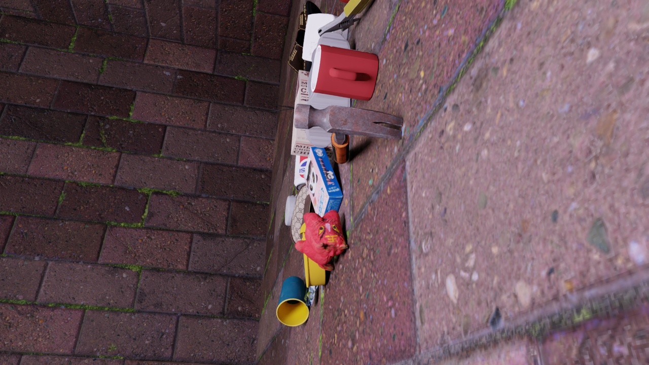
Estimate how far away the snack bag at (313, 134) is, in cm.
106.4
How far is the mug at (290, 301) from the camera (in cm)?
116.5
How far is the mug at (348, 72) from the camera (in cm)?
77.5
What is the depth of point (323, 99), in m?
0.923
